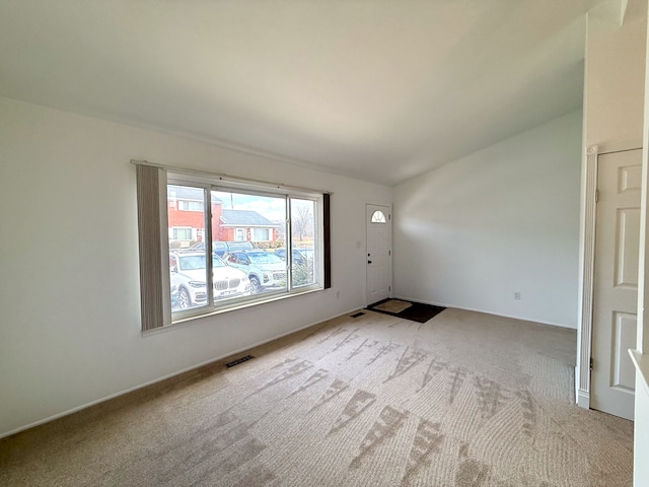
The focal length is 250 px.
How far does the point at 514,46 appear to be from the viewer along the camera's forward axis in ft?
6.89

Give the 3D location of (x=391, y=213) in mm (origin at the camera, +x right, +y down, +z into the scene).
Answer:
(1476, -655, 5582)

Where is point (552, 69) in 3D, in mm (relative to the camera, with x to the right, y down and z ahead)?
(2249, -1718, 2520)

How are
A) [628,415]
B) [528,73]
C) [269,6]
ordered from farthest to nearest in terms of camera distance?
[528,73] > [628,415] > [269,6]

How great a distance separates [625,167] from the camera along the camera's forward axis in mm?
1942

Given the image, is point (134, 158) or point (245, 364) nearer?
point (134, 158)

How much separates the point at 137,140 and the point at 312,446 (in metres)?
2.87

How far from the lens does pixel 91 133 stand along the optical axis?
83.1 inches

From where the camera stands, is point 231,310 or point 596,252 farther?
point 231,310

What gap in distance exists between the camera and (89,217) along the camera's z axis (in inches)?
82.9

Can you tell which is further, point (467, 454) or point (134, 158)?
point (134, 158)

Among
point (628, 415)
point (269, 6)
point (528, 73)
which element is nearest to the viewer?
point (269, 6)

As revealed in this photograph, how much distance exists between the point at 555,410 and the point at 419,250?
3.43m

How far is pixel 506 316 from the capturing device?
424 centimetres

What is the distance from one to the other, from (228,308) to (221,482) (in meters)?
1.73

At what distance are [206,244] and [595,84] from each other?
3807mm

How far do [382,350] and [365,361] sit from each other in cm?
36

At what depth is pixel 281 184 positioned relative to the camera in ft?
11.3

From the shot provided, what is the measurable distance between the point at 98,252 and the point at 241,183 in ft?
4.94

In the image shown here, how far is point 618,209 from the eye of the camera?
1958 millimetres

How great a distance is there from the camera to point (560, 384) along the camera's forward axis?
93.7 inches

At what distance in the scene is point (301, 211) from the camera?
13.0ft

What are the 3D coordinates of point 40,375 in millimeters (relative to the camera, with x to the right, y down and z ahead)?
(-2169, 1009, 1944)
